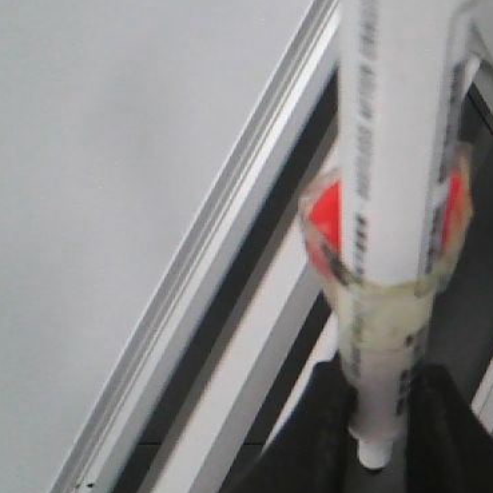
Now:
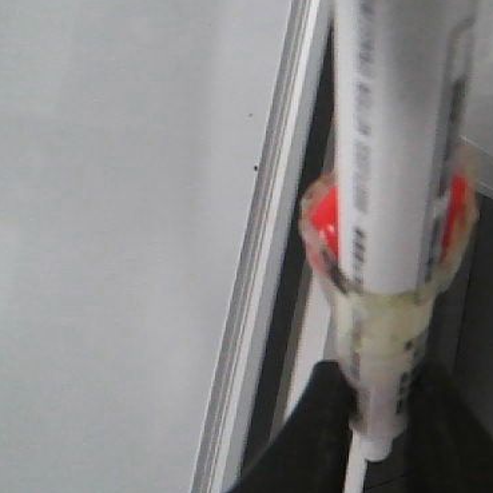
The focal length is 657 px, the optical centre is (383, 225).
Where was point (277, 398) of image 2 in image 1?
[268, 242]
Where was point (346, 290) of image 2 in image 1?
moved
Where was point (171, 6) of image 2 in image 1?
out of view
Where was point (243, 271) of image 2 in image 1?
[289, 64]
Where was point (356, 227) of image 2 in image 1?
moved
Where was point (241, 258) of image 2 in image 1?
[291, 48]
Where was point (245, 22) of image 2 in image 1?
out of view
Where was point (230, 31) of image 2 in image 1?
out of view
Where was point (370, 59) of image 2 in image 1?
moved
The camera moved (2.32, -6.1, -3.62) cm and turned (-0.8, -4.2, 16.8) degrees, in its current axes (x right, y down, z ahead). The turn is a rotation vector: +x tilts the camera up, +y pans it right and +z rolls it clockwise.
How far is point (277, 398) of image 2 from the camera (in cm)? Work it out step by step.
Match in image 1: (268, 242)
Lens distortion: small
Corrected for the turn = (268, 242) rotated by (0.8, 4.2, -16.8) degrees = (325, 258)
Parallax in y = 258 - 398 = -140 px
Pixels from centre = 258 - 225 = 33 px
Depth = (focal length * move down - pixels from centre * move ahead) / parallax = (657 * (-6.1) - 33 * (-3.62)) / (-140) = (-4007.7 - (-119.46)) / (-140) = -3888.24 / (-140) = 27.8 cm
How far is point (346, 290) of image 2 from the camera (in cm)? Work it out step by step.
Match in image 1: it moved, so can't triangulate
Depth ~ 10.1 cm
